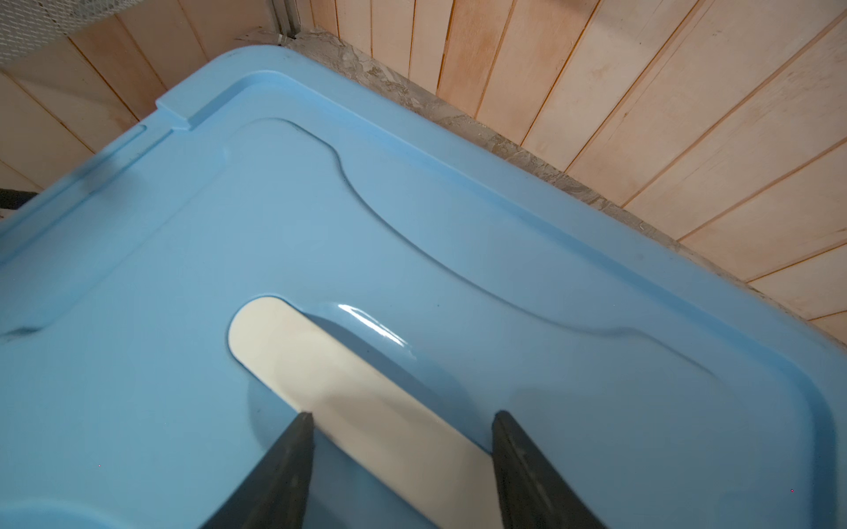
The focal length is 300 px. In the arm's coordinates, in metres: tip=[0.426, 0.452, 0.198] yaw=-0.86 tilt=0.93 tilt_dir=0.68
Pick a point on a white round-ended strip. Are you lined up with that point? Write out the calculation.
White round-ended strip: at (401, 441)
Where the gripper would land, going straight down: (399, 428)
Error right in the image ≈ 0.001 m
Error up in the image ≈ -0.003 m
Image right, in the arm's axes = (cos(yaw), sin(yaw)) = (cos(-0.86), sin(-0.86)) = (0.652, -0.758)
Image up, in the arm's axes = (-sin(yaw), cos(yaw)) = (0.758, 0.652)
Move = error right × image right + error up × image up = 0.001 × (0.652, -0.758) + (-0.003) × (0.758, 0.652) = (-0.002, -0.003) m
Goal = tip + move = (0.426, 0.452) + (-0.002, -0.003) = (0.424, 0.449) m
Distance to move = √((-0.002)² + (-0.003)²) = 0.004 m
Lined up (within 0.02 m)? 0.004 < 0.02, so yes
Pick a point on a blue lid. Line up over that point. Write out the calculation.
Blue lid: at (280, 186)
Where the gripper would land, going straight down: (399, 428)
Error right in the image ≈ -0.053 m
Error up in the image ≈ 0.090 m
Image right, in the arm's axes = (cos(yaw), sin(yaw)) = (cos(-0.86), sin(-0.86)) = (0.652, -0.758)
Image up, in the arm's axes = (-sin(yaw), cos(yaw)) = (0.758, 0.652)
Move = error right × image right + error up × image up = -0.053 × (0.652, -0.758) + 0.090 × (0.758, 0.652) = (0.034, 0.099) m
Goal = tip + move = (0.426, 0.452) + (0.034, 0.099) = (0.460, 0.551) m
Distance to move = √(0.034² + 0.099²) = 0.105 m
Already lined up (within 0.02 m)? 0.105 ≥ 0.02, so no
